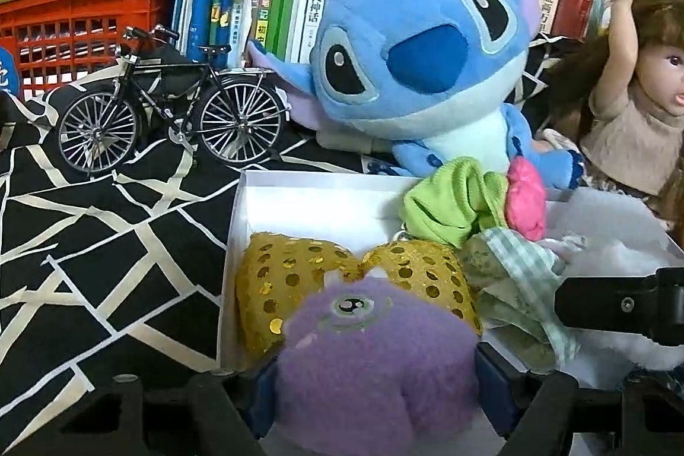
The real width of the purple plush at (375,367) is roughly 63 mm.
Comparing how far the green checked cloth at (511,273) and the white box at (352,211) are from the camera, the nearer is the green checked cloth.
